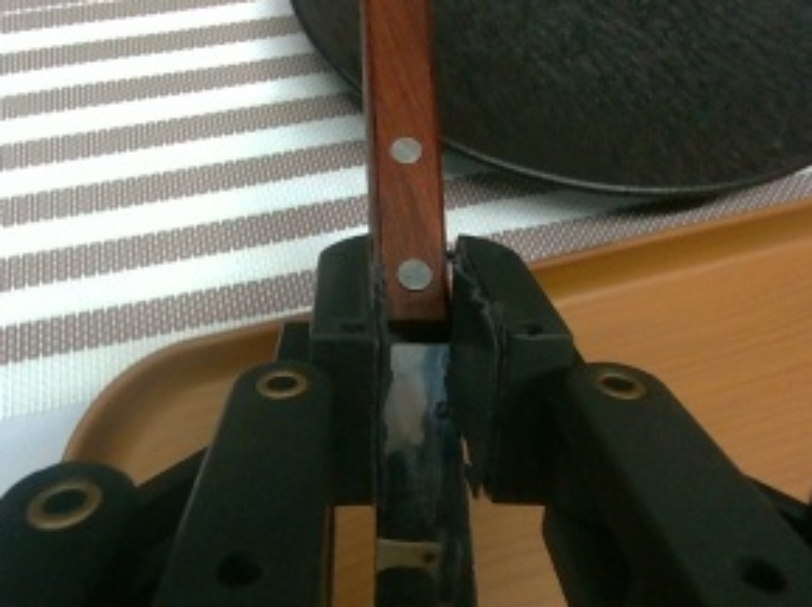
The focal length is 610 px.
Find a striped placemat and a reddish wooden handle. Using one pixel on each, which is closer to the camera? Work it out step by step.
Striped placemat: at (113, 186), depth ~ 18.8 cm
Reddish wooden handle: at (400, 130), depth ~ 10.4 cm
Compare the depths: 10.4 < 18.8
Closer: reddish wooden handle
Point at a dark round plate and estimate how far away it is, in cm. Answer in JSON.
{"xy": [633, 46], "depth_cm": 21.6}
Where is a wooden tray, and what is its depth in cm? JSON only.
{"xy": [743, 313], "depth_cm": 16.7}
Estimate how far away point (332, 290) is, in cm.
8.7
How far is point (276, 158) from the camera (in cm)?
19.5
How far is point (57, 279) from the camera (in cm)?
17.1
